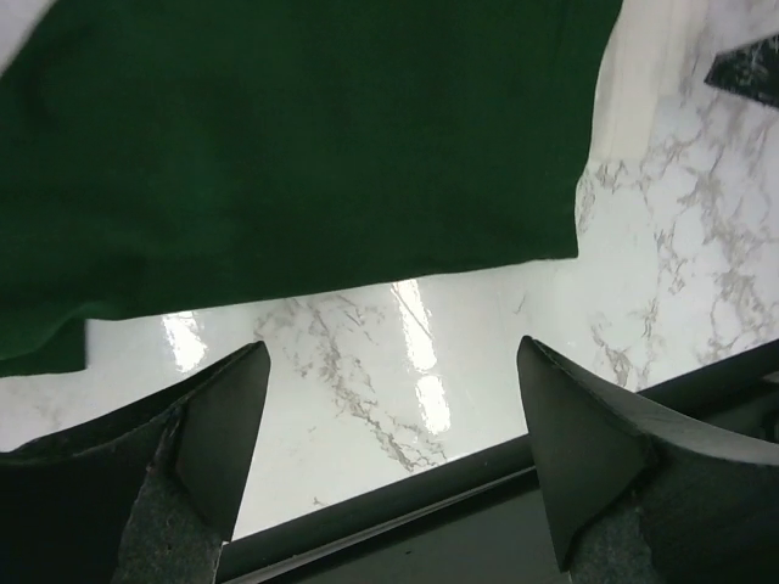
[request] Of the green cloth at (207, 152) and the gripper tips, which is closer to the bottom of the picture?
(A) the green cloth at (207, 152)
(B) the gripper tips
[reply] (B)
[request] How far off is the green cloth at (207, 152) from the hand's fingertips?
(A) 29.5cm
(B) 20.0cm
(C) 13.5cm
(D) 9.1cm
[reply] (C)
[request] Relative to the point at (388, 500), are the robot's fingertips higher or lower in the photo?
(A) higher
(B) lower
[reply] (A)
